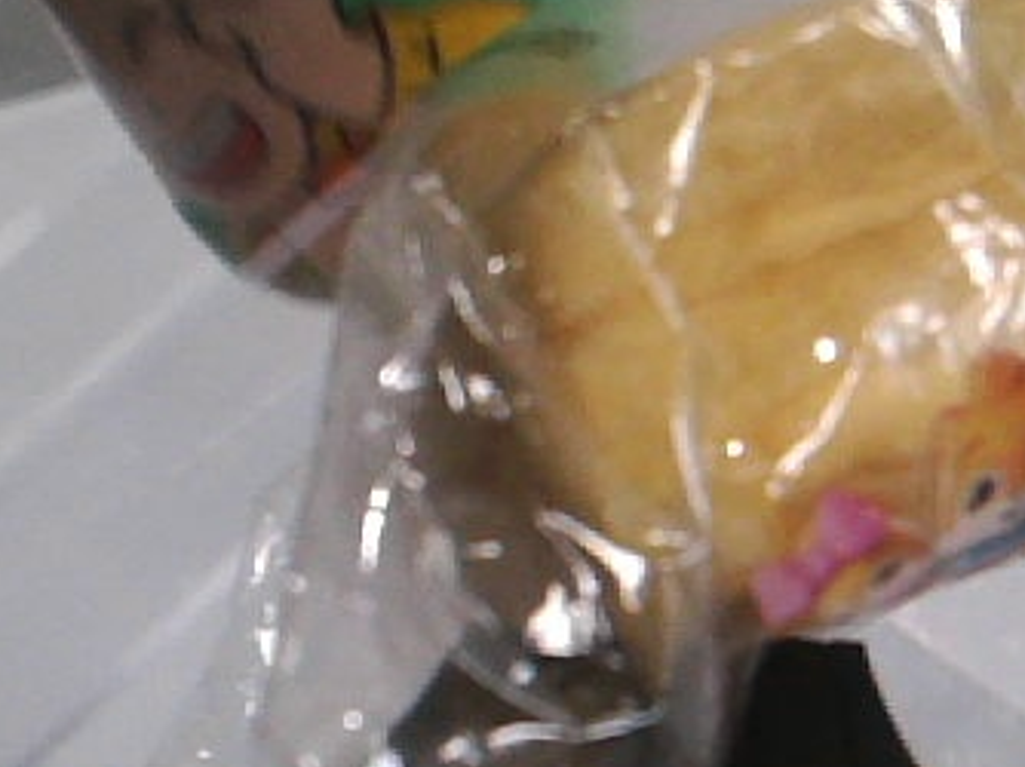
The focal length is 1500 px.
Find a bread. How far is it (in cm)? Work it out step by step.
Pixel: (946, 222)
Endpoints: (807, 10), (981, 557)
Span in the image = √((981 - 807)² + (557 - 10)²) = 574 px
Actual span ≈ 4.6 cm
Distance from the camera = focal length · actual span / span in the image = 1500 · 4.6 / 574 = 12.0 cm
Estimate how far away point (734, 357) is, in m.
0.103
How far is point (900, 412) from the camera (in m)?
0.102
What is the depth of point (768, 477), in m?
0.099
